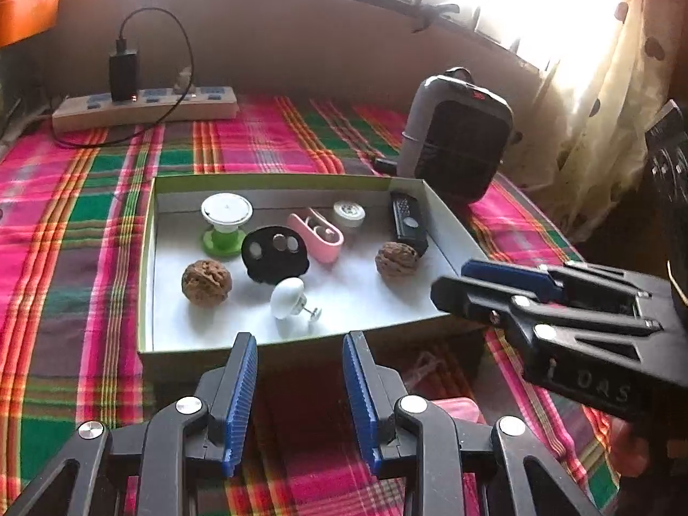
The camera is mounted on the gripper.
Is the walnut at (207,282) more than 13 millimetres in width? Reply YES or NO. YES
